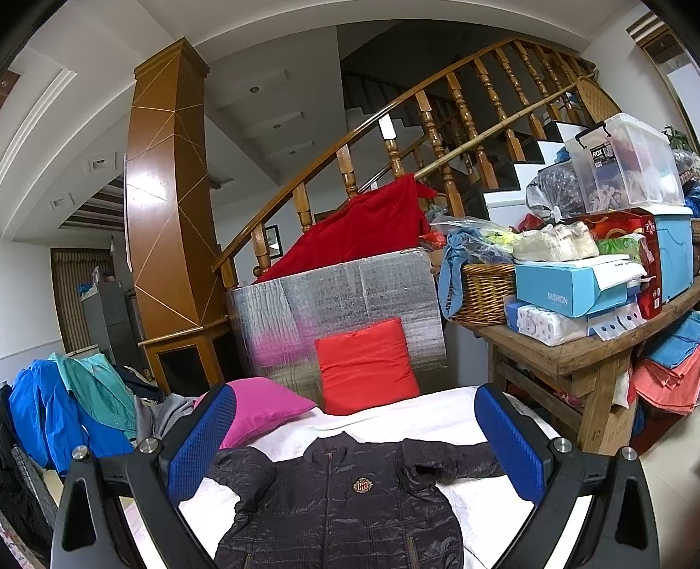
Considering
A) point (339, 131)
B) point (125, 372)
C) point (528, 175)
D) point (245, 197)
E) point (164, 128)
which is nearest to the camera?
point (125, 372)

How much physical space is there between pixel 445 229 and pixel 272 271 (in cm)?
81.3

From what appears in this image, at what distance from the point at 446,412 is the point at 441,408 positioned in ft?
0.120

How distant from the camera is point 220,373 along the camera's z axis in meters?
1.173

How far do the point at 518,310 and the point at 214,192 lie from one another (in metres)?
4.335

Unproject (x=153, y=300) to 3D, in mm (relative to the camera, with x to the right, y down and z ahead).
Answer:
(-964, 60, 1128)

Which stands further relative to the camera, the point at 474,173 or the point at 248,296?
the point at 474,173

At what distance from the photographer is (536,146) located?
1293 millimetres

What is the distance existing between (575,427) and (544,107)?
2.026 meters

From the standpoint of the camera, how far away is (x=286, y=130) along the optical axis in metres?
3.222

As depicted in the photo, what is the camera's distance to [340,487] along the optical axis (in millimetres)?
560

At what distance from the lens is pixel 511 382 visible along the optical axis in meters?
1.099

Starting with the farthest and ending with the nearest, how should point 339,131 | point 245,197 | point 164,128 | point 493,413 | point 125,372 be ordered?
point 245,197 → point 339,131 → point 164,128 → point 125,372 → point 493,413

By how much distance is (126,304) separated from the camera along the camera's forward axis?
11.915 ft

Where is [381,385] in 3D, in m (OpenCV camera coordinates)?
(0.131, 0.413, 1.099)

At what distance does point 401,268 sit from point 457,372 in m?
0.623

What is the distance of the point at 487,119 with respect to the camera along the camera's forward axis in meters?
2.688

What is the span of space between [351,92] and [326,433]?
423.7 cm

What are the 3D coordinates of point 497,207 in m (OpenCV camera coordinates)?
(0.761, -0.415, 1.283)

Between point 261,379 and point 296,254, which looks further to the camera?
point 296,254

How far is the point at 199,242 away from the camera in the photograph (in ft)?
4.162

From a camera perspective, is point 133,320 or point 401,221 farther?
point 133,320

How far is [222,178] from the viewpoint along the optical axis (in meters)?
3.613
